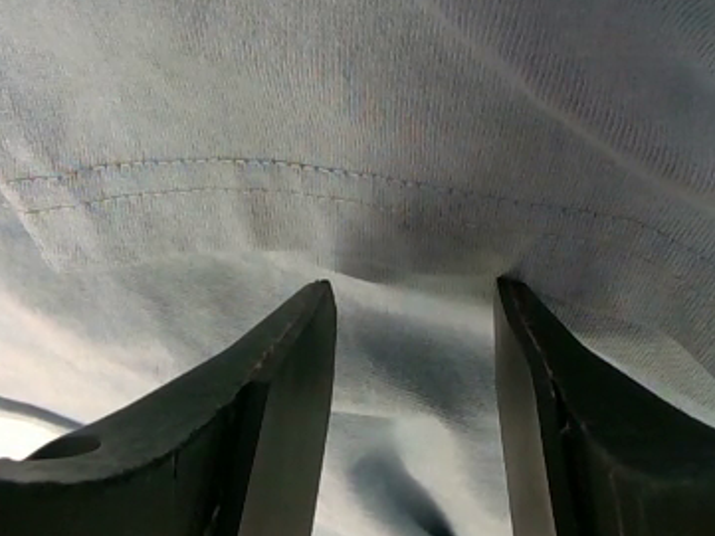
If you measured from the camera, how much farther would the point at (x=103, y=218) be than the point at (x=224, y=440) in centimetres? Compared with the point at (x=224, y=440), the point at (x=103, y=218) is farther from the lens by 8 cm.
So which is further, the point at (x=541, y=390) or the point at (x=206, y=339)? Depth comparison of the point at (x=541, y=390) and the point at (x=206, y=339): the farther is the point at (x=206, y=339).
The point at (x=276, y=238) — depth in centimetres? Looking through the camera, the point at (x=276, y=238) is about 15 cm away.
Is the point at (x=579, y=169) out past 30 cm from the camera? no
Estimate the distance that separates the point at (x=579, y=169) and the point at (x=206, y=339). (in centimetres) A string stretched from the point at (x=579, y=169) to the point at (x=206, y=339) would measure 11 cm.
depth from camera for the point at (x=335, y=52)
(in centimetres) The distance between the lens and the point at (x=335, y=52) is 11 cm.
